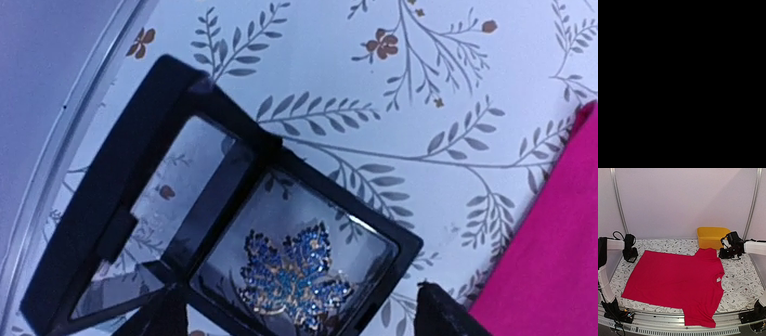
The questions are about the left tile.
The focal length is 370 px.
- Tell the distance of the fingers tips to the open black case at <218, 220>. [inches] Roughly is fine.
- Close to 2 inches.
